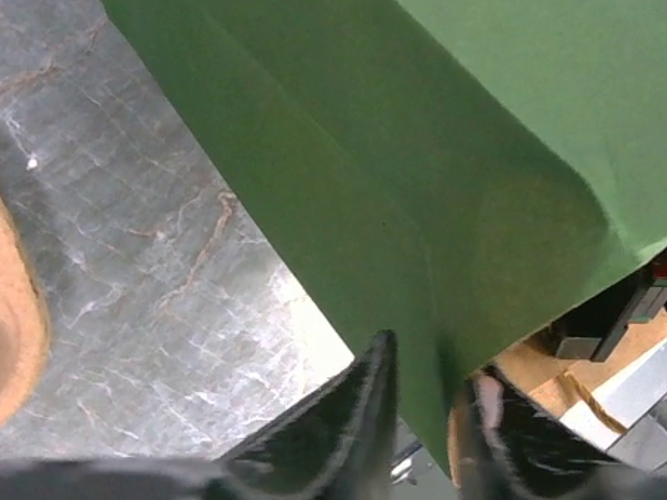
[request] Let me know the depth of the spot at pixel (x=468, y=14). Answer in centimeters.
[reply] 10.8
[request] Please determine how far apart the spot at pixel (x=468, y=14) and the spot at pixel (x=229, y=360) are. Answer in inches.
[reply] 9.8
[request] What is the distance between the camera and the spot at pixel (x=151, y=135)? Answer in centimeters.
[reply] 30.6
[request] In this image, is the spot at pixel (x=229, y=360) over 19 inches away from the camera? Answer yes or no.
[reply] no
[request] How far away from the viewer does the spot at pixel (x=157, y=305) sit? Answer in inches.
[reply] 12.3
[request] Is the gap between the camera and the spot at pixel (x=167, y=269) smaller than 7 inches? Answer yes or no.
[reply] no
